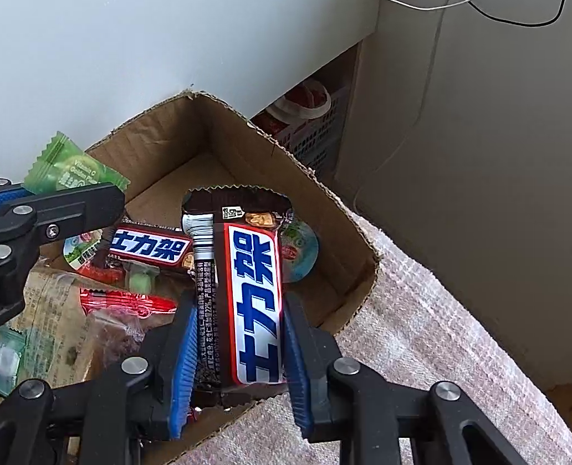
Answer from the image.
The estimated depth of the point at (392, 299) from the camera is 21.0 centimetres.
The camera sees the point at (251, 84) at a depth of 38.5 centimetres.
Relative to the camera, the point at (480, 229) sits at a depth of 60.9 centimetres.
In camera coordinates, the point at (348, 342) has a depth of 20.1 centimetres.
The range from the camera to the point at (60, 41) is 17.6 centimetres.
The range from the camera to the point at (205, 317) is 10.5 centimetres.
